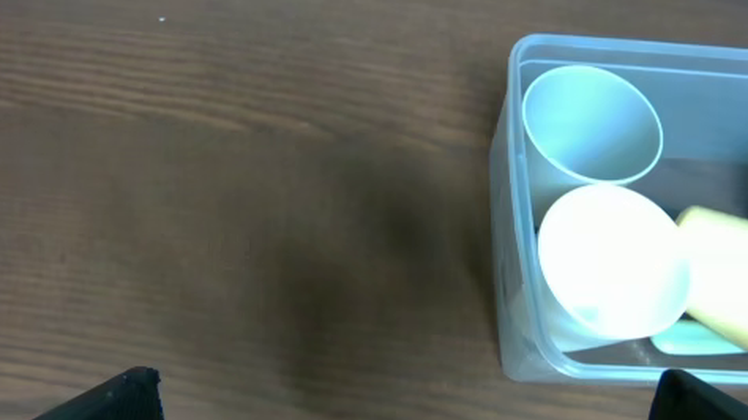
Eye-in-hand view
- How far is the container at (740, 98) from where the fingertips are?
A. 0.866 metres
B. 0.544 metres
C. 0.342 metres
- C. 0.342 metres
